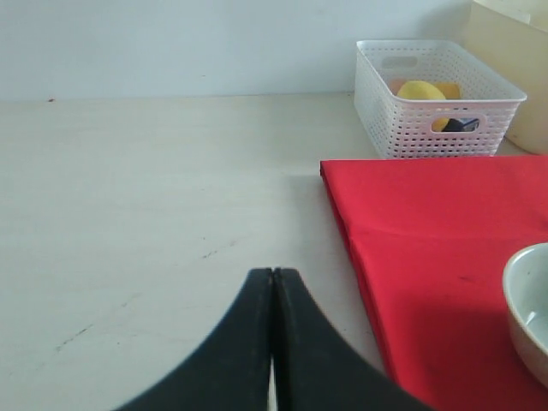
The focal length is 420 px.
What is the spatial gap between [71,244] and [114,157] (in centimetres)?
15.3

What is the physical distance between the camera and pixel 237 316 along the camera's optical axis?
88mm

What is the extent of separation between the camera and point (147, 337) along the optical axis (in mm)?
310

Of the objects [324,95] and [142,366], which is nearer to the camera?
[142,366]

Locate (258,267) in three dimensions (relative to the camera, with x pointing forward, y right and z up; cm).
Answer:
(36.8, -1.2, -7.1)

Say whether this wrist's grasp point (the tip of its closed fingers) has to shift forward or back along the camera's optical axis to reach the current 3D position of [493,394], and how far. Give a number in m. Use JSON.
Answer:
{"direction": "forward", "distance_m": 0.144}

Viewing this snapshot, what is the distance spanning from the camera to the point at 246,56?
0.639 metres

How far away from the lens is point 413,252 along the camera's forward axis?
0.358 m

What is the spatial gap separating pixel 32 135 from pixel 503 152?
1.981 ft

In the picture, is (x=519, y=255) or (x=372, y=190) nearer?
(x=519, y=255)

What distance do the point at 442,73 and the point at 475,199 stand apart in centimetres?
28.4

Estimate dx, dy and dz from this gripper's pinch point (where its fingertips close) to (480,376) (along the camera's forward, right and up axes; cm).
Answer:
(15.3, 13.2, -9.0)

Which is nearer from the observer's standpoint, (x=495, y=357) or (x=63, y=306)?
(x=495, y=357)

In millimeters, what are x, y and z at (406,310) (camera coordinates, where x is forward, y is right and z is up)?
(309, 98, -90)

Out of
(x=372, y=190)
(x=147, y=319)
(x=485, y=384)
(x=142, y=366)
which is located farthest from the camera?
(x=372, y=190)

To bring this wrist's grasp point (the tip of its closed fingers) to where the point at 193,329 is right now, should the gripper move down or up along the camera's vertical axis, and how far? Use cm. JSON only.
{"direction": "down", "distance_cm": 7.5}

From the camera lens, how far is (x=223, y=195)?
1.488 feet

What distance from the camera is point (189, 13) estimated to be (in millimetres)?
595

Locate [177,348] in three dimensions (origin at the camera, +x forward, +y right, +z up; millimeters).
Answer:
(304, -68, -116)

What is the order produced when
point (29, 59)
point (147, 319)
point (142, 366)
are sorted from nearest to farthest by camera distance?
1. point (142, 366)
2. point (147, 319)
3. point (29, 59)

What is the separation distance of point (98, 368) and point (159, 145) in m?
0.305

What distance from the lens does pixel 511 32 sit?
53.9 centimetres

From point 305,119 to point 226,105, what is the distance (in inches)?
4.92

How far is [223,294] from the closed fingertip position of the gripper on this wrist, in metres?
0.234

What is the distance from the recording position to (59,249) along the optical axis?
38.3 centimetres

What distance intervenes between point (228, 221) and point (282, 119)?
0.237 meters

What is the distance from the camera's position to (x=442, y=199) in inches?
16.35
